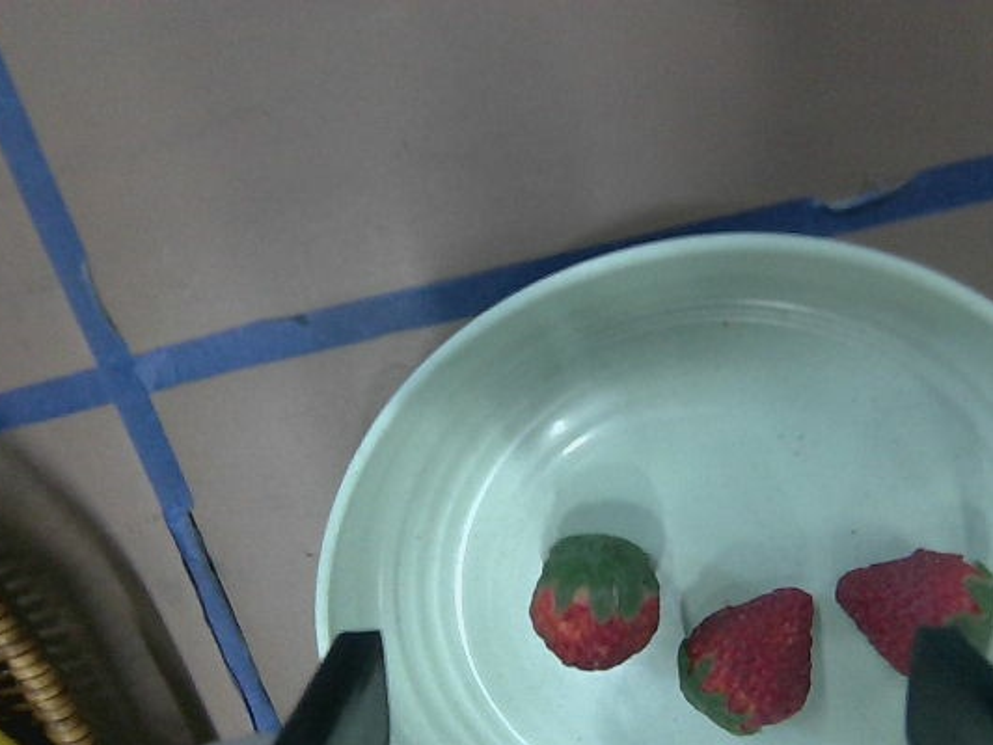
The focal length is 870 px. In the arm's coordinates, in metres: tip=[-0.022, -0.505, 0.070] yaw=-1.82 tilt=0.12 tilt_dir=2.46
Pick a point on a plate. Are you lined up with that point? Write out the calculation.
Plate: pixel (785, 410)
Where the gripper would land: (646, 525)
Gap right in the image ≈ 0.032 m
Gap up in the image ≈ 0.031 m
Image right, in the arm's axes = (cos(yaw), sin(yaw)) = (cos(-1.82), sin(-1.82)) = (-0.247, -0.969)
Image up, in the arm's axes = (-sin(yaw), cos(yaw)) = (0.969, -0.247)
Move = gap right * image right + gap up * image up = 0.032 * (-0.247, -0.969) + 0.031 * (0.969, -0.247) = (0.022, -0.039) m
Target = tip + move = (-0.022, -0.505) + (0.022, -0.039) = (0.000, -0.544) m
Length of the move = sqrt(0.022^2 + (-0.039)^2) = 0.045 m
Lined up (within 0.02 m)? 0.045 >= 0.02, so no
